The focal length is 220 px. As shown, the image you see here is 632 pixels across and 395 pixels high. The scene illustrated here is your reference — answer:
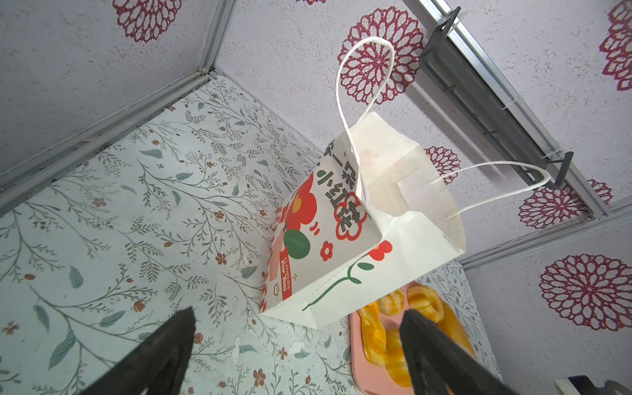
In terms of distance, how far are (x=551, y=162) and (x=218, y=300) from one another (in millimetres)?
880

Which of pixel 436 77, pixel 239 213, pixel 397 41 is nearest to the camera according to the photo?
pixel 239 213

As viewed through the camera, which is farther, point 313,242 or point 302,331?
point 302,331

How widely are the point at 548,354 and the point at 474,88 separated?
755 millimetres

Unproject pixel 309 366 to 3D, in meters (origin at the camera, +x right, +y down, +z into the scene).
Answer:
(0.020, 0.253, 0.350)

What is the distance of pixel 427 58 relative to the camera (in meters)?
0.47

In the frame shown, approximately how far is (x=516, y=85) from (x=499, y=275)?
0.66 m

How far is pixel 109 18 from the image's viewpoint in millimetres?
317

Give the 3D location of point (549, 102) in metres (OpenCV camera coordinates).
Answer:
(0.620, -0.214, 0.545)

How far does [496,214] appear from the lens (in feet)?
2.55

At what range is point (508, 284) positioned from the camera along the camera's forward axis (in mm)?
807

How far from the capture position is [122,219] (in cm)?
30.9

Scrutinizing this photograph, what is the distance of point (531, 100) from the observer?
21.66 inches

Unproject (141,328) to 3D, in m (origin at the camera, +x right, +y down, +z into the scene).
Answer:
(-0.184, 0.147, 0.262)

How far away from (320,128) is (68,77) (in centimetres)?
56.8

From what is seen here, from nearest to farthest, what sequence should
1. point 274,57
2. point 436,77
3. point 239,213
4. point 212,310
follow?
point 212,310
point 239,213
point 436,77
point 274,57

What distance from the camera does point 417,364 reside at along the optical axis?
3.27 inches

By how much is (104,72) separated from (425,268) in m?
0.54

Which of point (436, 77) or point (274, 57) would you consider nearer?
point (436, 77)

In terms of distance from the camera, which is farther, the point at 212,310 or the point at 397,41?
the point at 397,41

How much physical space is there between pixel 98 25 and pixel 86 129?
167 millimetres

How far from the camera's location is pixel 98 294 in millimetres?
256

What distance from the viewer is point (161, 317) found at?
27.8cm
